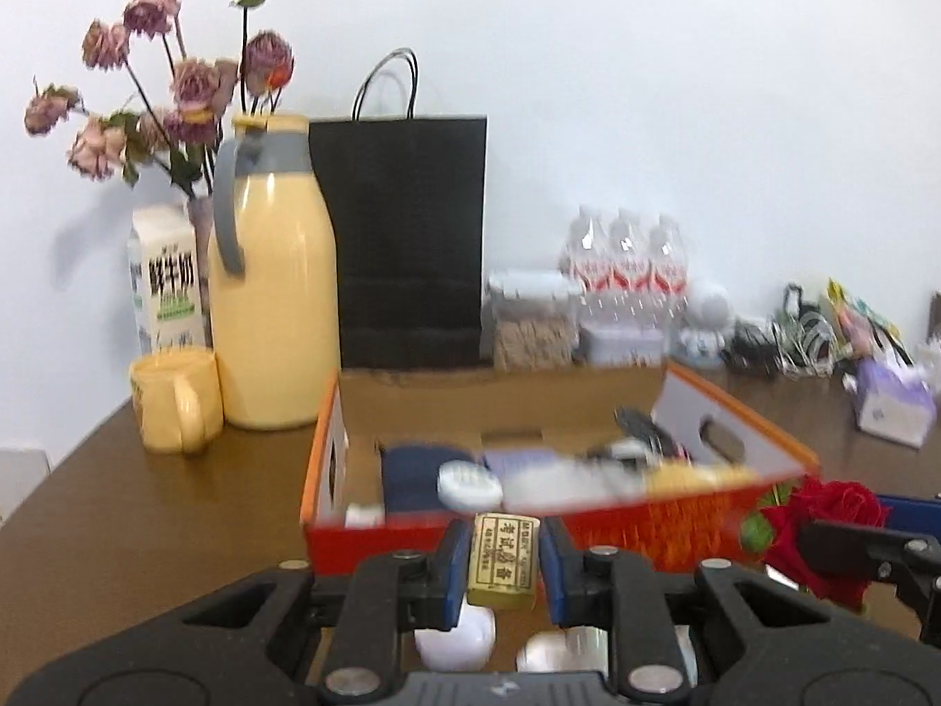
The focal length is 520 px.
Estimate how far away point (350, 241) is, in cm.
57.9
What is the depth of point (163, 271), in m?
0.478
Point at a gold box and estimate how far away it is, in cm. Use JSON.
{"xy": [503, 560], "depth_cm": 12.6}
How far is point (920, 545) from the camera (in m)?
0.120
